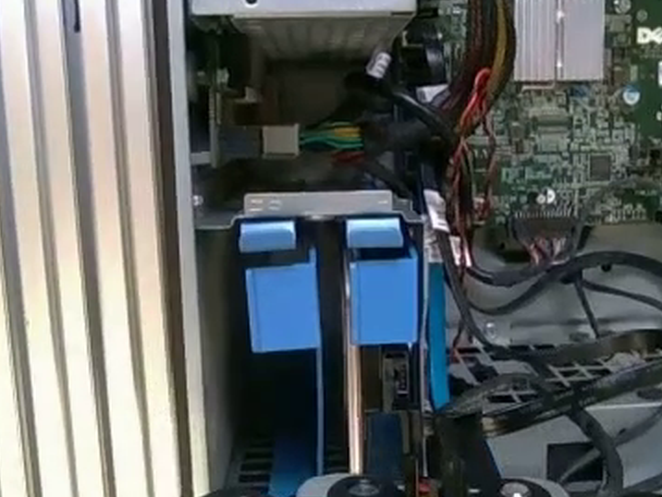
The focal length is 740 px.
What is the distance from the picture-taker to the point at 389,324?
0.223 m

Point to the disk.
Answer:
(387, 422)

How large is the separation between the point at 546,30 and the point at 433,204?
0.107m

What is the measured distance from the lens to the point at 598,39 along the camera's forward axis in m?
0.338

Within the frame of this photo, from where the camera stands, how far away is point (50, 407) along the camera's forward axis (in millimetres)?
379

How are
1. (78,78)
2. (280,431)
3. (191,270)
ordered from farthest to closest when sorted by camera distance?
1. (78,78)
2. (280,431)
3. (191,270)

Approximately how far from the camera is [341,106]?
13.55 inches

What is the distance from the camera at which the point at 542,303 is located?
379 mm

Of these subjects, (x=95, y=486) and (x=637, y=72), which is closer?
(x=637, y=72)

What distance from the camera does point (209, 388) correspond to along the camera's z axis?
232mm

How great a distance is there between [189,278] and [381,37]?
0.362 feet

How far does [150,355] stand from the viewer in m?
0.377

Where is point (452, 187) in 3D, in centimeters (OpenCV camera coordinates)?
(5.2, -2.6, 31.1)

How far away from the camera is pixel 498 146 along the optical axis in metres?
0.353

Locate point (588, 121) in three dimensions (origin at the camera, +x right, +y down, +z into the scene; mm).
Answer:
(127, -63, 353)

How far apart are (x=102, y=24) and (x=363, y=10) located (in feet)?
0.646

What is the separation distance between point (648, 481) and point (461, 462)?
0.201 metres

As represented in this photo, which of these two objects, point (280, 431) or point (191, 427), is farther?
point (280, 431)
